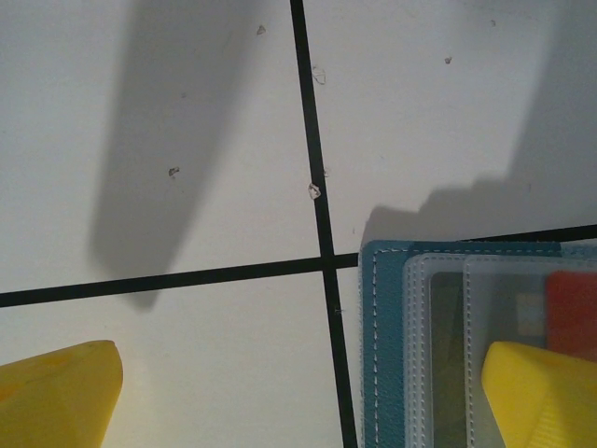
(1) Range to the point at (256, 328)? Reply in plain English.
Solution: Roughly 10 centimeters from the viewpoint.
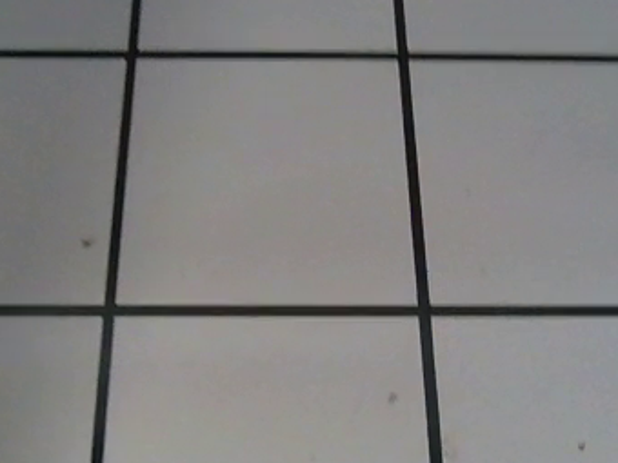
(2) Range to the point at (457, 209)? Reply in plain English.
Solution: Roughly 25 centimeters from the viewpoint.
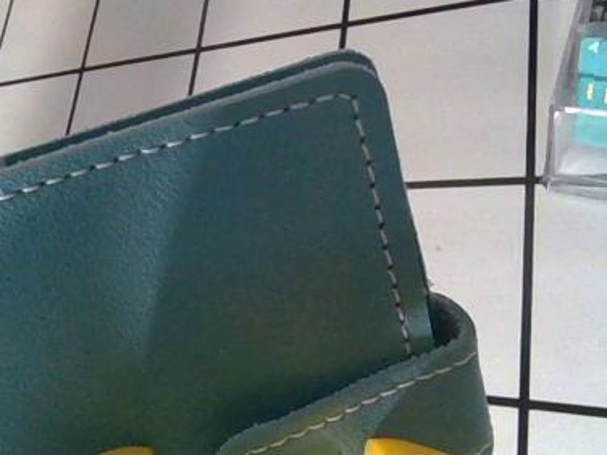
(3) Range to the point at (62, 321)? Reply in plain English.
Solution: Roughly 8 centimeters from the viewpoint.
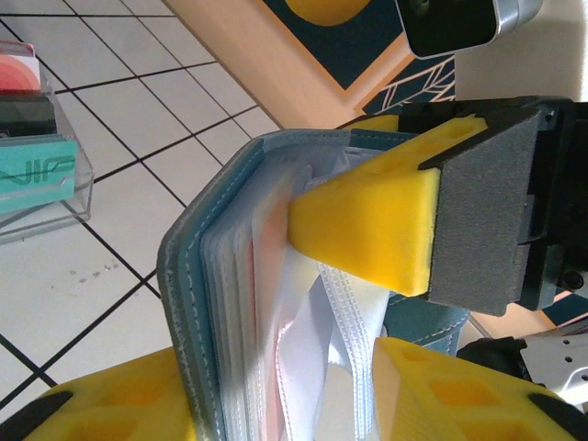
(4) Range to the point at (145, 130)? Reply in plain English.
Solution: Roughly 42 centimeters from the viewpoint.
